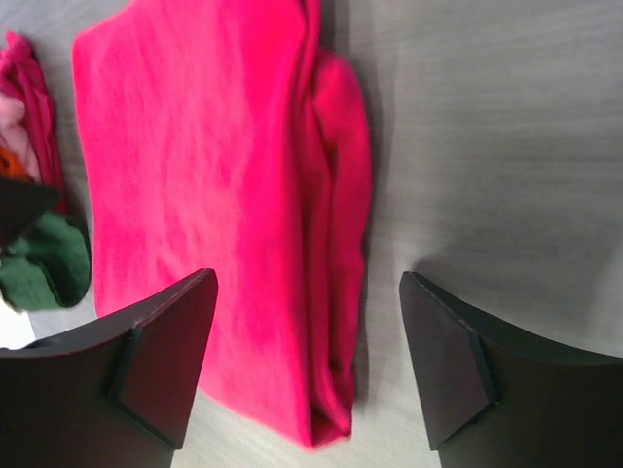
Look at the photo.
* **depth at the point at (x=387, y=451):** 0.186 m
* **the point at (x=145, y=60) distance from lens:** 0.190 m
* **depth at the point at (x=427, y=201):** 0.138 m
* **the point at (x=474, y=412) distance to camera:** 0.081 m
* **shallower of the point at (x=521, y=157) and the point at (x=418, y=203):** the point at (x=521, y=157)
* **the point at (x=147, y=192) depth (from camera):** 0.220 m
